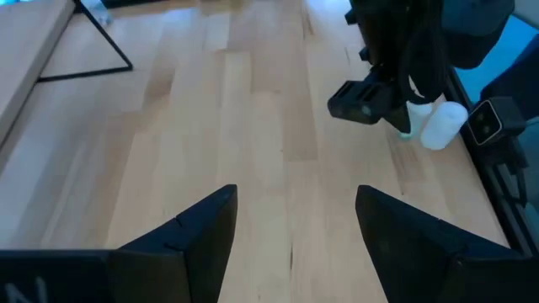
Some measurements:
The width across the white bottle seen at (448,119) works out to 3.2 cm.
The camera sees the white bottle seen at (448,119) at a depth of 30.3 cm.
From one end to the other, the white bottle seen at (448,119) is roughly 6.3 cm.
